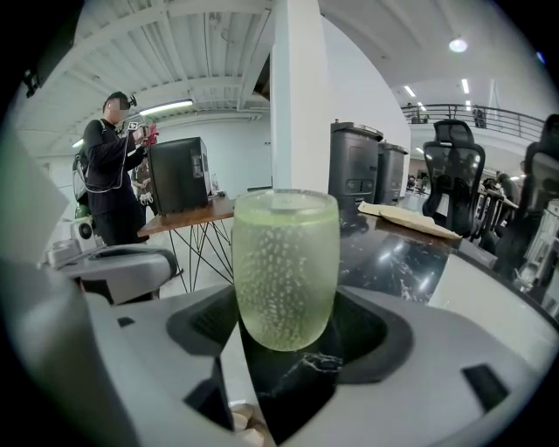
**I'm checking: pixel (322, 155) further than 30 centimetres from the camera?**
Yes.

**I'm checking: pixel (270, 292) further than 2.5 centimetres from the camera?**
Yes.

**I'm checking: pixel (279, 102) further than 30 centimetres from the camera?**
Yes.

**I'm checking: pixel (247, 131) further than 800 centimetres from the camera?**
No.

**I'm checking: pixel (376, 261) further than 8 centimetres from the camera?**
Yes.

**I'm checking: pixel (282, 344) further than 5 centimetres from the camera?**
Yes.

